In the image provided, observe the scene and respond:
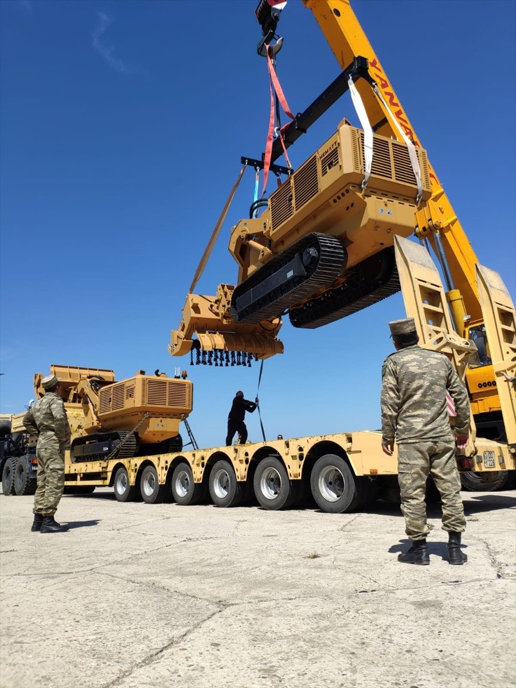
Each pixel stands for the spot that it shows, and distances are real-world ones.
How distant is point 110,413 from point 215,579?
948cm

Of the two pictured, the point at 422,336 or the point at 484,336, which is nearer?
the point at 422,336

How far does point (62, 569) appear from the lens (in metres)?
3.93

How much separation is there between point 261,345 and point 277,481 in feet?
12.0

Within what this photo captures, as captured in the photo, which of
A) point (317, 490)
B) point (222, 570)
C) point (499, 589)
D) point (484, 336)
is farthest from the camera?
point (484, 336)

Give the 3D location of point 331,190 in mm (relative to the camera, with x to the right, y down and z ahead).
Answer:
(994, -2068, 6816)

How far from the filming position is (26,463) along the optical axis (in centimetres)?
1416

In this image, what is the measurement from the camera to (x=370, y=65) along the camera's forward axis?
9.95m

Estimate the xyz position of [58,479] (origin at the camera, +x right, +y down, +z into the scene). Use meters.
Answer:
(-2.53, 1.71, 6.41)

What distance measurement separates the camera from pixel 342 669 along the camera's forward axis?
191 cm

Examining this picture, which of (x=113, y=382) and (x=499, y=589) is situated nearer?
(x=499, y=589)

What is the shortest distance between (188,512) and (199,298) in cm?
426

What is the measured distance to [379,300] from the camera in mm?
8328

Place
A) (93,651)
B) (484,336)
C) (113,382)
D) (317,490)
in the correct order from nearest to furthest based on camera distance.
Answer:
(93,651) → (317,490) → (484,336) → (113,382)

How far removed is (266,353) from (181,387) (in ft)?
8.36

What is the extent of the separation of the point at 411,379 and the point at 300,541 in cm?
192

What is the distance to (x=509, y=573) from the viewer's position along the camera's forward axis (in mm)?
3168

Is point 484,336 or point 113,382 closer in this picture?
point 484,336

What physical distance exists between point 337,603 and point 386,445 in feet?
4.76

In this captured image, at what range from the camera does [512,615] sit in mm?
2389

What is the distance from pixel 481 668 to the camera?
6.18 feet

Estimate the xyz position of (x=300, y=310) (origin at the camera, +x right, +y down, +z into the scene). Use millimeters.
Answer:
(802, -638, 9617)

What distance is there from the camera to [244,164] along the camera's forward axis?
969 centimetres
